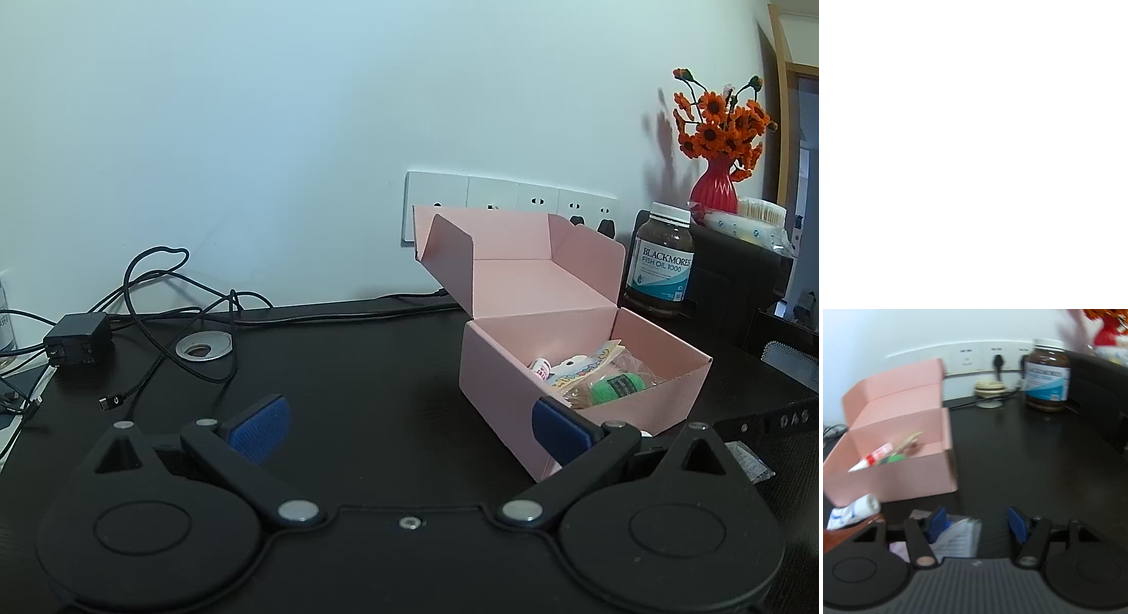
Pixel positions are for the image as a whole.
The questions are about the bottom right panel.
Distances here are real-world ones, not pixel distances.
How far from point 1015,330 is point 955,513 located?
500mm

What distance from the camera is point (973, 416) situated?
35.5 centimetres

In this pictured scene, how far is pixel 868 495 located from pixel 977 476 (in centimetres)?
13.2

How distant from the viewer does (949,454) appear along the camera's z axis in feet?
0.54

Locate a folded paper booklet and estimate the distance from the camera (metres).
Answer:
(959, 538), 0.131 metres

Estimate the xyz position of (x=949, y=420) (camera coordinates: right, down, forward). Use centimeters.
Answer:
(-5.3, -8.6, 35.0)

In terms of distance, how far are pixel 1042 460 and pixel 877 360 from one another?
45.9 centimetres

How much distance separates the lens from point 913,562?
0.05m

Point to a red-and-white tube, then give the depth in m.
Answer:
(874, 456), 0.235 m

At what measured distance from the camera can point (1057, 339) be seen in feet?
1.36

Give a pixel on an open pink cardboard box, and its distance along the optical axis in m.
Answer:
(897, 478), 0.165 m

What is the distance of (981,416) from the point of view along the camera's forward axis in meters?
0.35

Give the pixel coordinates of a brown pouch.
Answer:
(832, 538)

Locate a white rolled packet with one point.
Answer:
[855, 513]

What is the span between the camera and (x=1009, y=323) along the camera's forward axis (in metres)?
0.37

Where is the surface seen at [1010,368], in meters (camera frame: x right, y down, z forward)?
(0.102, -0.271, 0.447)

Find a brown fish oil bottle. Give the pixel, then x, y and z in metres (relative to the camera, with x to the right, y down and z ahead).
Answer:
(1046, 377), at (0.143, -0.171, 0.301)

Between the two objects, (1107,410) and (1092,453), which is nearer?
(1092,453)

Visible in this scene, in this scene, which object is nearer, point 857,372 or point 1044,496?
point 1044,496

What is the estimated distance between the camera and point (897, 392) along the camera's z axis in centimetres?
31.1

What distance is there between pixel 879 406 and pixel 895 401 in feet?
0.11

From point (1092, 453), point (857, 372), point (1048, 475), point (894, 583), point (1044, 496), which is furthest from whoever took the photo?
point (857, 372)

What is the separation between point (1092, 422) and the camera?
1.052 feet
